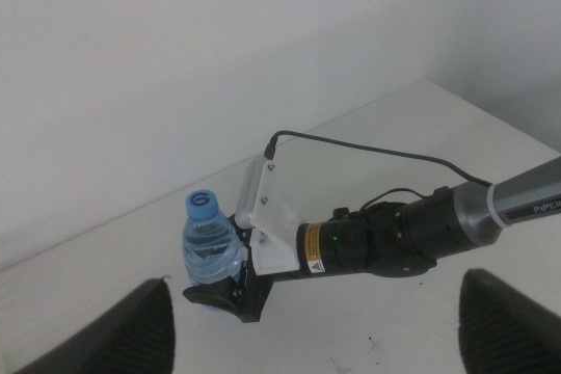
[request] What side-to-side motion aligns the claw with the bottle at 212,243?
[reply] Left 0.092 m
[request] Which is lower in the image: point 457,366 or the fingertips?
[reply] Point 457,366
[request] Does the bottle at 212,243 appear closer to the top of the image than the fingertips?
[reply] Yes
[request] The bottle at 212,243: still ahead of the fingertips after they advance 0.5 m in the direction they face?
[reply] No
